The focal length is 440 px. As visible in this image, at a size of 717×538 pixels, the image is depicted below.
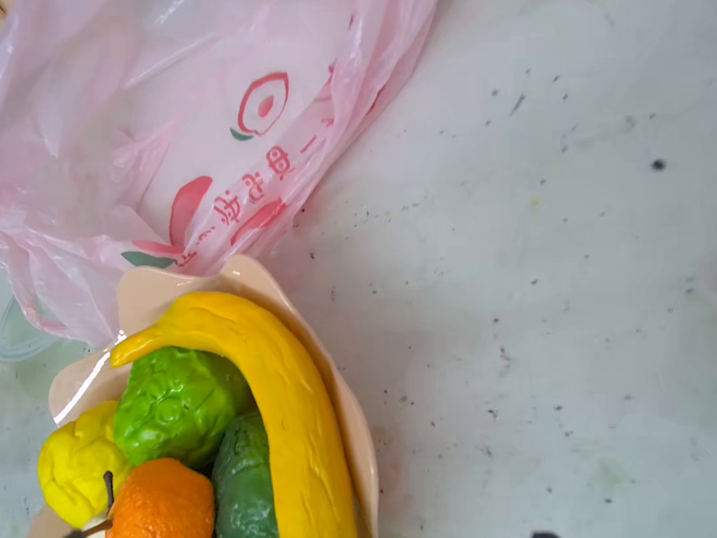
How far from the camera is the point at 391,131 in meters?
0.274

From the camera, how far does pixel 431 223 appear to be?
0.246 m

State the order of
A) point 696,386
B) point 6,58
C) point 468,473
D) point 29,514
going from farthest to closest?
1. point 29,514
2. point 6,58
3. point 468,473
4. point 696,386

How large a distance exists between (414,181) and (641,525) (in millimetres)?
177

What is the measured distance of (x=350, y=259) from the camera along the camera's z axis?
266 millimetres

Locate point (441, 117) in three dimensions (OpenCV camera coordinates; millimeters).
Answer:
(44, -77, 259)

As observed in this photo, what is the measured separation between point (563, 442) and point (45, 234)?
1.116ft

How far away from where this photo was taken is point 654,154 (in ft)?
0.675

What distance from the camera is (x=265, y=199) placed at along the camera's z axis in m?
0.255

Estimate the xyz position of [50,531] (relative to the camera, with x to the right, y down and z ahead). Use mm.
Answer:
(-180, 143, 229)

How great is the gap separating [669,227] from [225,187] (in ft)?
0.890

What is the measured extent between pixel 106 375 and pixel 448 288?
0.203 meters

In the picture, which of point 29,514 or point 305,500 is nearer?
point 305,500

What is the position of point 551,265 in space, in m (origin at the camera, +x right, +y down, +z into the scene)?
(0.086, 0.000, 0.213)

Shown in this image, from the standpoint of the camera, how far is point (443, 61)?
268mm

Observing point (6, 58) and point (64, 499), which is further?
point (6, 58)

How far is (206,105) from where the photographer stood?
371 millimetres

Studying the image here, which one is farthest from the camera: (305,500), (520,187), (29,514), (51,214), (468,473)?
(29,514)

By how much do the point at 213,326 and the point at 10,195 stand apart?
0.221m

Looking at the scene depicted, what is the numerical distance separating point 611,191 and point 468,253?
63 millimetres

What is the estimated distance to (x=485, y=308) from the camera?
222 millimetres

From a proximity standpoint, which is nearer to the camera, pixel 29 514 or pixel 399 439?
pixel 399 439

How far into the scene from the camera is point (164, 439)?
8.02 inches
